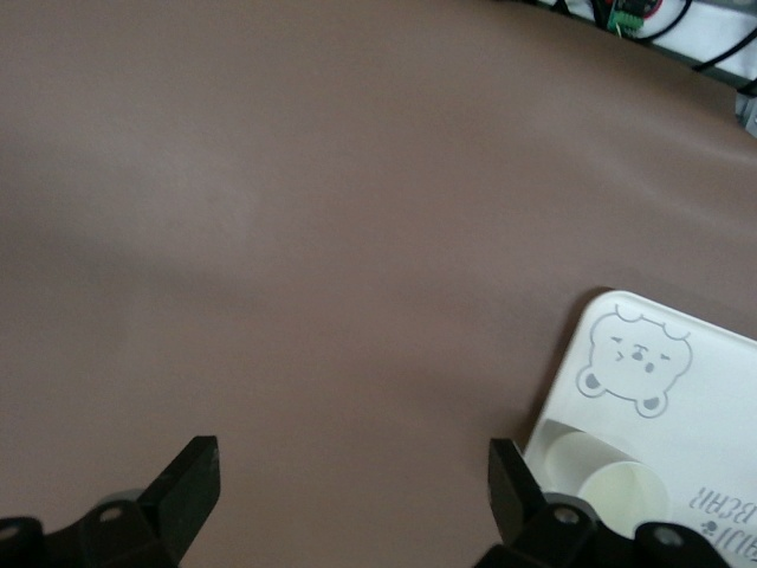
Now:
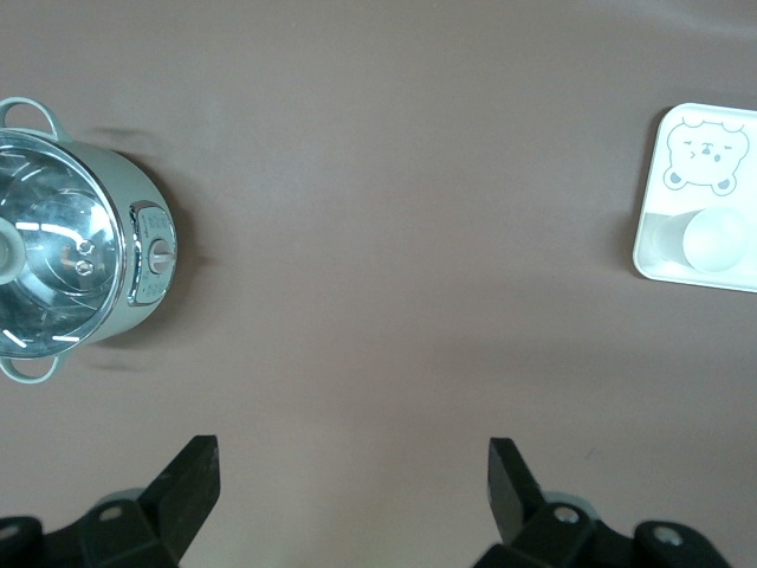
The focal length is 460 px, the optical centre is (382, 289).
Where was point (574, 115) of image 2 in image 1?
[477, 267]
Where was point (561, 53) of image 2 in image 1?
[475, 181]
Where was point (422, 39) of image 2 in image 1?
[289, 114]
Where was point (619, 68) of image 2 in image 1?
[548, 220]
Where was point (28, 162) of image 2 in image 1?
out of view
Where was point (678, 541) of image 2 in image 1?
on the gripper
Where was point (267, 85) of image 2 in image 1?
[50, 121]
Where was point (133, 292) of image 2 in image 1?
out of view
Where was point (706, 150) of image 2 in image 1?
[638, 355]
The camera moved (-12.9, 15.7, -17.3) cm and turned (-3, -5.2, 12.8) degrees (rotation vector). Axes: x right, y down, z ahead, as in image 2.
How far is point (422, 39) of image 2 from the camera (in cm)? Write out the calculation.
In image 1: (289, 114)
Lens distortion: small
Without the rotation = (289, 114) rotated by (3, 5.2, -12.8) degrees = (291, 110)
Parallax in x = 291 - 422 = -131 px
Pixels from centre = 291 - 382 = -91 px
Depth = (focal length * move right - pixels from centre * move ahead) / parallax = (460 * (-12.9) - (-91) * (-17.3)) / (-131) = (-5934 - 1574.3) / (-131) = -7508.3 / (-131) = 57.3 cm
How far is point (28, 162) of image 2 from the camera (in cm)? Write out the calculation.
In image 1: out of view, so can't triangulate
Depth by eye ~ 50.2 cm
